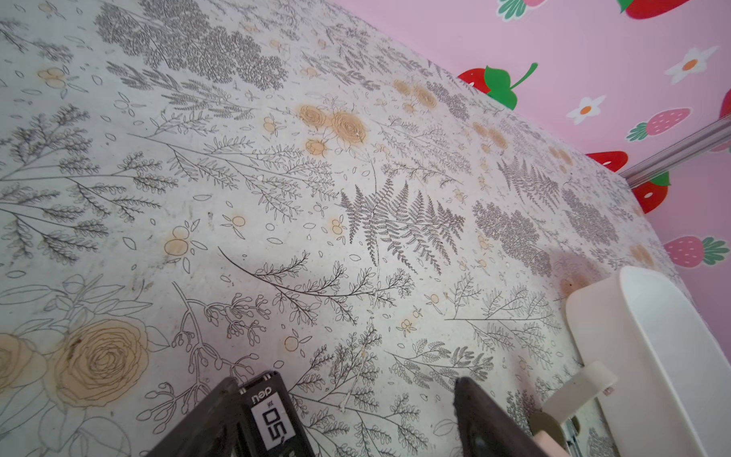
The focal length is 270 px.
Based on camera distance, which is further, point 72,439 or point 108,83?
point 108,83

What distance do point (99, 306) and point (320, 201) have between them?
15.6 cm

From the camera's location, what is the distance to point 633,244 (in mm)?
536

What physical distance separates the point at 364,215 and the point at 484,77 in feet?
1.479

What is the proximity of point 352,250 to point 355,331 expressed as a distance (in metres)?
0.062

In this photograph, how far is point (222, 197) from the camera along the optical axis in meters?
0.195

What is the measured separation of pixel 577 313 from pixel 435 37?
1.473 feet

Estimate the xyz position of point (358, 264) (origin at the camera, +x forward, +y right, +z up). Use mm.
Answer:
(226, -7, -29)

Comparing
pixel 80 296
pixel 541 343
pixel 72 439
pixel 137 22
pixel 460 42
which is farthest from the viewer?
pixel 460 42

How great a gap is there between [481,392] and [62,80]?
0.300m

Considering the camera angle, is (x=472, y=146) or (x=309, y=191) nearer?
(x=309, y=191)

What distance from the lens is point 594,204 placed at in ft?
1.760

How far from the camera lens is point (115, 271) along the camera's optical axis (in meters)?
0.146

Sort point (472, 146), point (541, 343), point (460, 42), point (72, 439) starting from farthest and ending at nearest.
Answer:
point (460, 42) > point (472, 146) > point (541, 343) > point (72, 439)

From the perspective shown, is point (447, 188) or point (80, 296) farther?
point (447, 188)

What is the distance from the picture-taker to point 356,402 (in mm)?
177

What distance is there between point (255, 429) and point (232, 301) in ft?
0.245

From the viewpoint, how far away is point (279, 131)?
0.250 m

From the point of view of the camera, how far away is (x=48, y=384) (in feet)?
0.377

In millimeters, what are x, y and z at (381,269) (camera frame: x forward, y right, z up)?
(235, 12, -34)

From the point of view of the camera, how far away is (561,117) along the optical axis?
612mm

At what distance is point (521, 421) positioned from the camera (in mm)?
235

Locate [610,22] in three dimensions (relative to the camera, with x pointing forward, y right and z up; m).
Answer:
(0.477, 0.396, 0.313)
